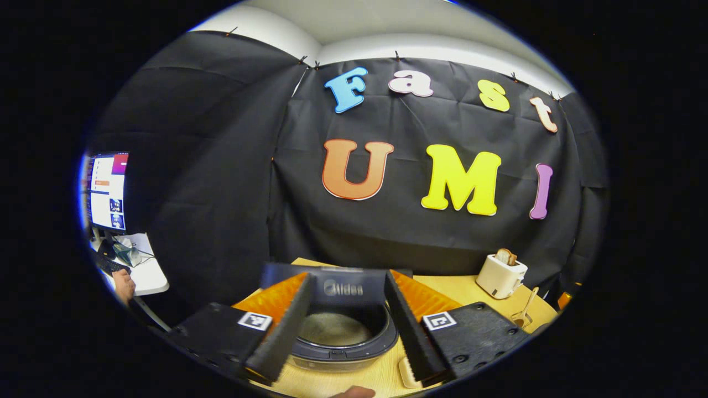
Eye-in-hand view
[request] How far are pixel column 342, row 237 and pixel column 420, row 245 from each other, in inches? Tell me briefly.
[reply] Around 12.5 inches.
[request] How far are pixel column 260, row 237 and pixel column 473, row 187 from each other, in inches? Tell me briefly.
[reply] Around 39.5 inches.
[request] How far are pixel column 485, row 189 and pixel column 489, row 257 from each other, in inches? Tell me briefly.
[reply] Around 12.1 inches.
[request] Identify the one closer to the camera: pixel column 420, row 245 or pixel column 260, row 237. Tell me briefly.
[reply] That's pixel column 420, row 245.
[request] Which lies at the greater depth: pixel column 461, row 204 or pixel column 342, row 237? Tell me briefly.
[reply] Pixel column 342, row 237, by depth.
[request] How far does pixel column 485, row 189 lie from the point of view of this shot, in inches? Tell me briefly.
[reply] Pixel column 485, row 189 sits about 21.4 inches away.
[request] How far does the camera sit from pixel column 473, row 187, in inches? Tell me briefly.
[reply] It's 22.1 inches away.
